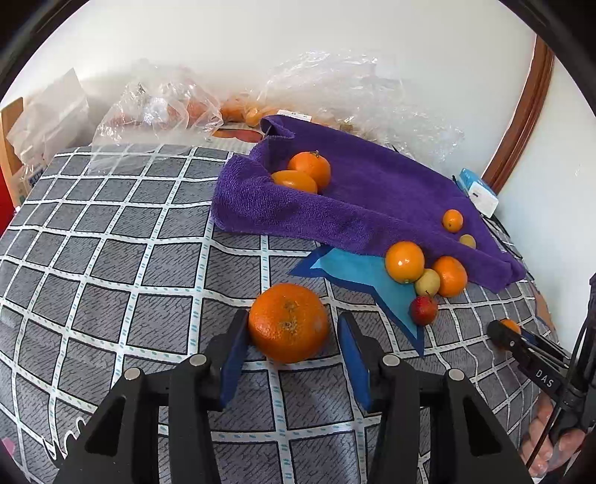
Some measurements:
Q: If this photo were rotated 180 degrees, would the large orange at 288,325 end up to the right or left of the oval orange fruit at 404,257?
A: right
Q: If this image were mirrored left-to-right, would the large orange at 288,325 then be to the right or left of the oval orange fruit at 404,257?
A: right
